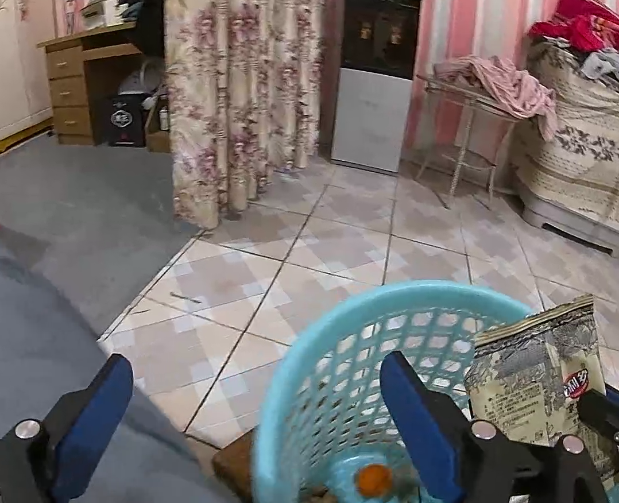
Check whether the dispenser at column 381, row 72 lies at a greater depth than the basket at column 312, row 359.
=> Yes
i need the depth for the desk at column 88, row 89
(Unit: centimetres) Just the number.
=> 163
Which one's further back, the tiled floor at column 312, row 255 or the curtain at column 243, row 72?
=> tiled floor
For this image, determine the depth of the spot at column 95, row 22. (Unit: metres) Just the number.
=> 1.67
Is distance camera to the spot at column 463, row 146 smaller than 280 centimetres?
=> Yes
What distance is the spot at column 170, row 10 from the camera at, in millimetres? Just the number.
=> 712
